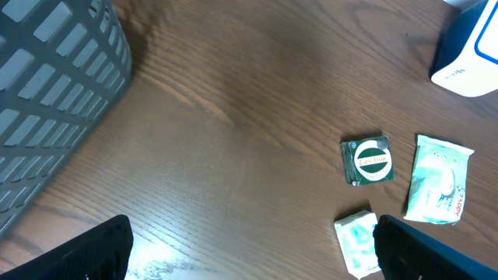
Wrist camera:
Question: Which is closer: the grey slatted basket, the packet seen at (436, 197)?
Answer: grey slatted basket

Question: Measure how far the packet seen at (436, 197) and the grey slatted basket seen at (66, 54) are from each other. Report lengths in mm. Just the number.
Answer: 451

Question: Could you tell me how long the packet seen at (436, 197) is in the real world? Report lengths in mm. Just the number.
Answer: 127

